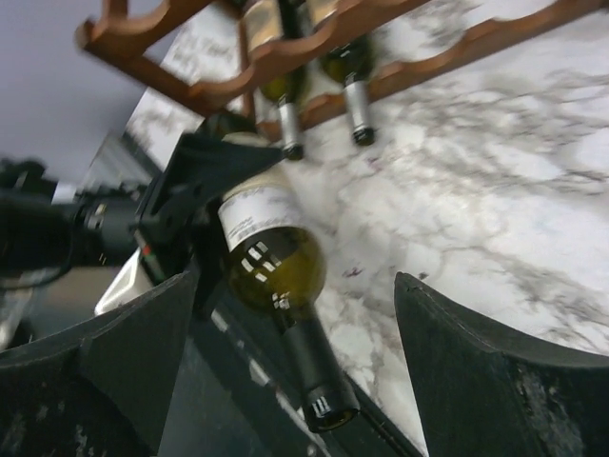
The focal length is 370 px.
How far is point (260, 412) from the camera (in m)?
0.47
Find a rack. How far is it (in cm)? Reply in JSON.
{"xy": [119, 38], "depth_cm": 32.0}
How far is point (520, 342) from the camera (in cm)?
7.9
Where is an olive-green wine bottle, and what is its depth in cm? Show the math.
Pixel: (273, 262)
Edge pixels: (236, 186), (348, 420)
Size in the image = sqrt((348 - 236)^2 + (420 - 186)^2) = 259 px
True size ≈ 17.1 cm
Depth = focal length * true size / size in the image = 370 * 17.1 / 259 = 24.4 cm
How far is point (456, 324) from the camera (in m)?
0.09
